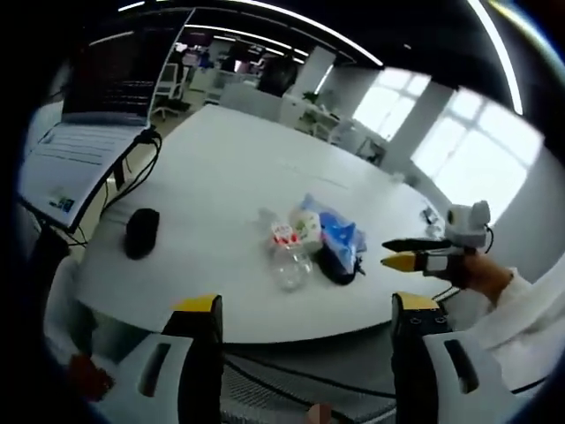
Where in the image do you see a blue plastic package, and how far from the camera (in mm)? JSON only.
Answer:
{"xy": [340, 234], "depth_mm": 450}

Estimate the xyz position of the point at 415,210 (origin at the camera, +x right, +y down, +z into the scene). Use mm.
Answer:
(803, -50, 1151)

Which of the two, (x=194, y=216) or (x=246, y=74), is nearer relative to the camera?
(x=194, y=216)

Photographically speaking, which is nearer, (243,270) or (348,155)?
(243,270)

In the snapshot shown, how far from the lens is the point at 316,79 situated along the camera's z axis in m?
4.517

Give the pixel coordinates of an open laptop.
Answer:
(79, 150)

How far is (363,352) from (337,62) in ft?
22.742

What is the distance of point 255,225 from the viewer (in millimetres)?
404

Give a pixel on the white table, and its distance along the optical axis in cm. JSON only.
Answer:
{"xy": [203, 177], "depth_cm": 43.6}

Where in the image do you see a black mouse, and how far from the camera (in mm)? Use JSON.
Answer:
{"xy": [141, 232], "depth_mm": 234}

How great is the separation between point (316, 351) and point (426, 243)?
270mm

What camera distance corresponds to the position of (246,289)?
0.290 metres

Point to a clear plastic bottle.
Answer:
(287, 256)

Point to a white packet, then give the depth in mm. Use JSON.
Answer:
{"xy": [306, 225], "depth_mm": 397}

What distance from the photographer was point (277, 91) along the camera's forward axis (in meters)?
2.299

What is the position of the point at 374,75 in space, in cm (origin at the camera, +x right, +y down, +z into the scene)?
(187.2, -363.7, 350.6)

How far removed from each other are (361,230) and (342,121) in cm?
292.5

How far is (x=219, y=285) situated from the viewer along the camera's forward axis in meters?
0.270

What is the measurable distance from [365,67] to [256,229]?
5775mm

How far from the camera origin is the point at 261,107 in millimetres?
1089

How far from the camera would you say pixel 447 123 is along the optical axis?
1993mm

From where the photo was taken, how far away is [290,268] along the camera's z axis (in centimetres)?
36.4

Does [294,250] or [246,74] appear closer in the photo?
[294,250]
